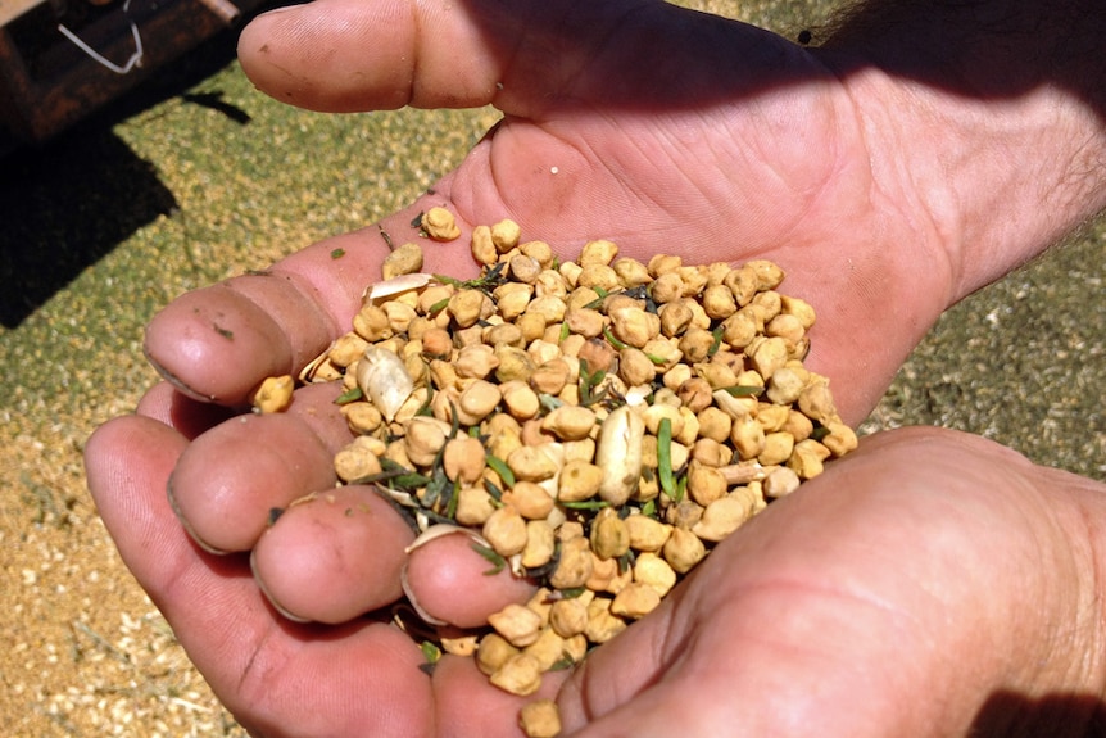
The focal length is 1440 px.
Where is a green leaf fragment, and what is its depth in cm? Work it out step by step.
Pixel: (665, 457)
Opposite edges: (663, 419), (671, 498)
Size in pixels = sqrt((671 - 663)^2 + (498 - 419)^2) = 79 px
Physical size ≈ 1.5 cm
Depth = focal length * physical size / size in pixels = 1440 * 1.5 / 79 = 27.3 cm
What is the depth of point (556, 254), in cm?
31.6
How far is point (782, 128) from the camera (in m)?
0.309
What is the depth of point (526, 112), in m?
0.315
